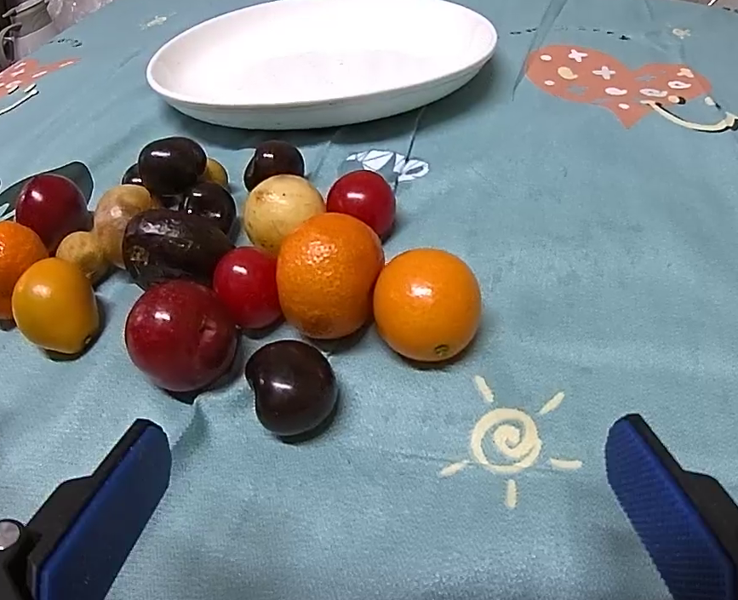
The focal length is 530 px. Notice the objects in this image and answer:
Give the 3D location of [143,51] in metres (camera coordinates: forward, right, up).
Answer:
(0.440, -0.225, 0.241)

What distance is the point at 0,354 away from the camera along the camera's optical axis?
19.3cm

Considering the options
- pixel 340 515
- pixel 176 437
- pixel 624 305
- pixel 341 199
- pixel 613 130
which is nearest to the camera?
pixel 340 515

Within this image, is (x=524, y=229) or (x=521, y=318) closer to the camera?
(x=521, y=318)

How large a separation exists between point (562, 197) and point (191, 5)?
0.54 meters

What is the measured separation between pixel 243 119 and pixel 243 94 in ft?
0.26

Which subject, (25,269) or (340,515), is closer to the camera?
(340,515)

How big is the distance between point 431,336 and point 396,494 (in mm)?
52

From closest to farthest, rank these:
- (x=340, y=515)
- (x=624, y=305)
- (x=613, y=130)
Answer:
(x=340, y=515), (x=624, y=305), (x=613, y=130)

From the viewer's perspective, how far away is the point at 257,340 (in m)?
0.20

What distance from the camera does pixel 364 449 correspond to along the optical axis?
0.527ft

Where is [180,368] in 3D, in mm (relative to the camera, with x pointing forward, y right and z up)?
(168, -64, -24)

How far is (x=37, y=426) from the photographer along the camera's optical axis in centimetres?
16.8

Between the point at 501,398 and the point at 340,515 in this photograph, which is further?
the point at 501,398

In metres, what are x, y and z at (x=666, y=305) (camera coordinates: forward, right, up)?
(0.188, 0.120, -0.004)

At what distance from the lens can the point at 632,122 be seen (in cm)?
28.6

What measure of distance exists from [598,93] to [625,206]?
0.439 feet

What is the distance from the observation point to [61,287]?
18.5 centimetres

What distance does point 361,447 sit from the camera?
161 millimetres

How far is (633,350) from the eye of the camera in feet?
0.58

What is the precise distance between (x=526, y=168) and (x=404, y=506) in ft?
0.60

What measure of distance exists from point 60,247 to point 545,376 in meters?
0.22

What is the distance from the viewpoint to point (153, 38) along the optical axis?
464mm
